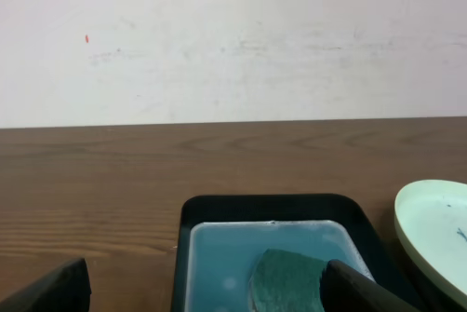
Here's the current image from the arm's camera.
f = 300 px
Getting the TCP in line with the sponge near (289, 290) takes 6.9 cm right and 12.6 cm down.
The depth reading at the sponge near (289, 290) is 24.7 cm.
